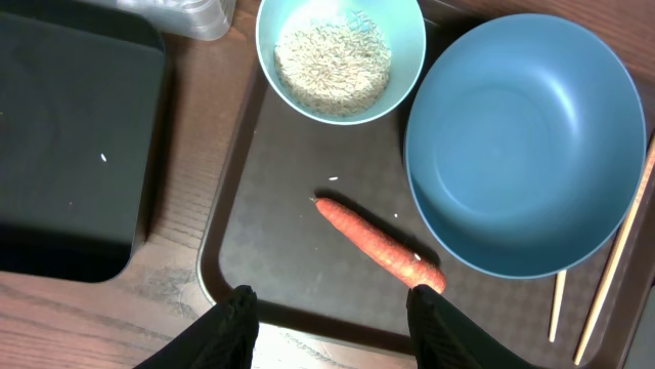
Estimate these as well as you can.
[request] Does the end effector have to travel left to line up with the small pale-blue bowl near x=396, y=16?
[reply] nope
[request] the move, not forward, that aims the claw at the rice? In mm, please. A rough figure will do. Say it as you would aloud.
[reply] right two millimetres, up forty-nine millimetres
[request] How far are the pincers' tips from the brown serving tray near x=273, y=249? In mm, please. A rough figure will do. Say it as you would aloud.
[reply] one hundred ninety-two millimetres
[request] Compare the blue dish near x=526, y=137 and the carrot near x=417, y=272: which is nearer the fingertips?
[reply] the carrot
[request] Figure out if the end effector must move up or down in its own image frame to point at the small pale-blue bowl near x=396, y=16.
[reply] up
